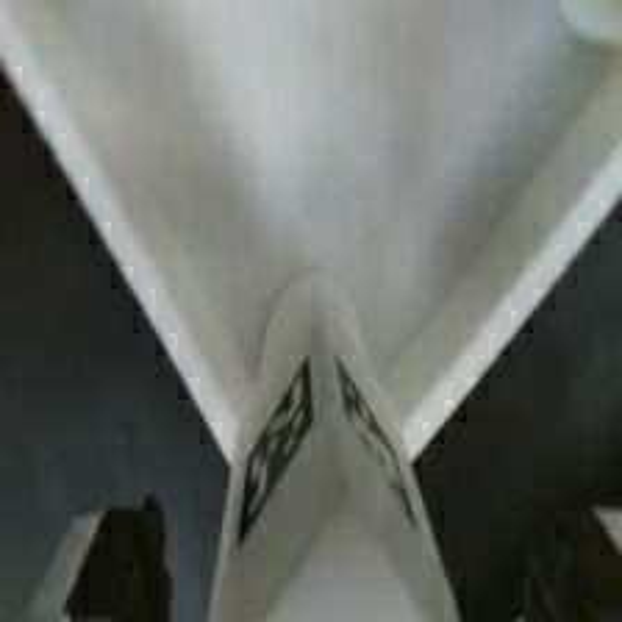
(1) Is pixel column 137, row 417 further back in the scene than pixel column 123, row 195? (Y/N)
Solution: Y
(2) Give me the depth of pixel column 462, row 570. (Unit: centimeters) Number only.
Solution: 17.0
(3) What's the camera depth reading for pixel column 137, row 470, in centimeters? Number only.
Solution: 15.4
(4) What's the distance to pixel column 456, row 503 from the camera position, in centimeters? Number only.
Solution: 16.5
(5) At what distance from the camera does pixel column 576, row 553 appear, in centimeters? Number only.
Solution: 7.1
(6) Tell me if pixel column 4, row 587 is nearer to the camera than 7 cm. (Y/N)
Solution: N
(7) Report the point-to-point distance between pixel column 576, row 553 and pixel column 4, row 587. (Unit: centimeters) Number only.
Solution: 18.2
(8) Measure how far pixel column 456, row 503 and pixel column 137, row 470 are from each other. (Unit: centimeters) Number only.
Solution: 11.6
